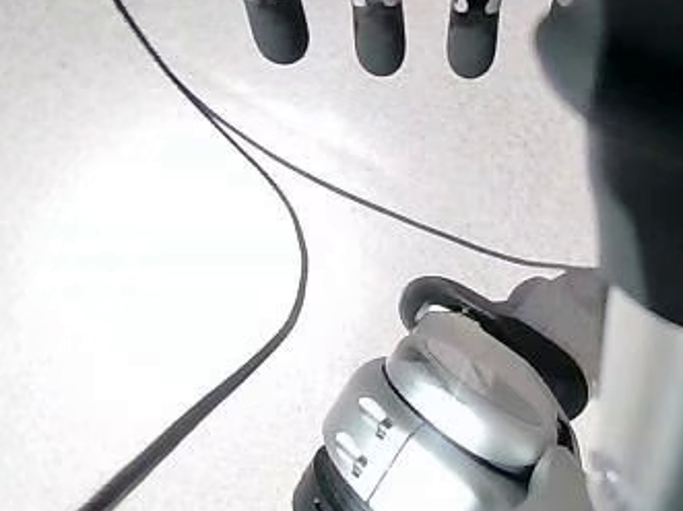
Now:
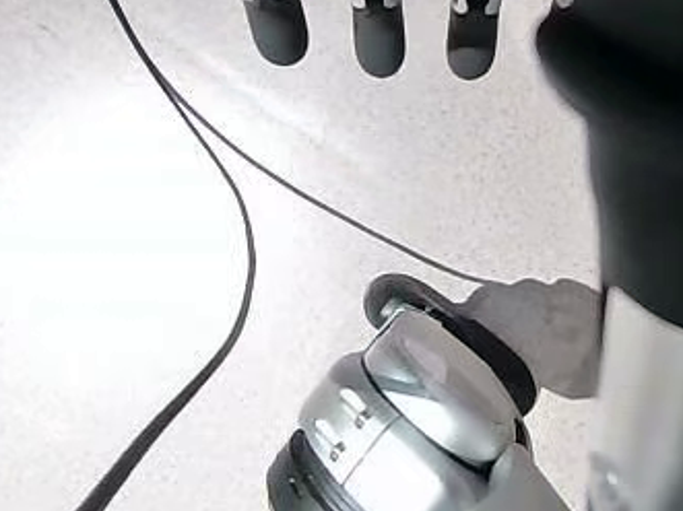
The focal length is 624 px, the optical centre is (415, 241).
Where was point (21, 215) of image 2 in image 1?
[58, 251]
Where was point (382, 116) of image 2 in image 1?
[399, 114]
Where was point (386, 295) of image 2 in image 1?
[421, 298]
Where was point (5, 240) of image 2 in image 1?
[45, 276]
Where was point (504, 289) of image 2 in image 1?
[545, 284]
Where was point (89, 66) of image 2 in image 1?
[109, 99]
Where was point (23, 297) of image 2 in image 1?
[67, 331]
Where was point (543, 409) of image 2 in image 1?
[597, 406]
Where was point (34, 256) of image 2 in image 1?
[73, 290]
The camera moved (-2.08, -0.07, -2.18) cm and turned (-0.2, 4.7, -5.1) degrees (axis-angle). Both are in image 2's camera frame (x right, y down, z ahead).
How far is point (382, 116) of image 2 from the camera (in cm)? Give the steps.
Same point in image 1: (399, 114)
Lens distortion: small
Without the rotation = (399, 114) rotated by (0.2, -4.7, 5.1) degrees = (359, 108)
Shift in x = 359 - 382 = -23 px
Pixels from centre = 359 - 415 = -56 px
Depth = (focal length · move right - pixels from centre · move ahead) / shift = (624 · (-2.08) - (-56) · (-2.18)) / (-23) = (-1297.92 - 122.08) / (-23) = -1420 / (-23) = 61.7 cm
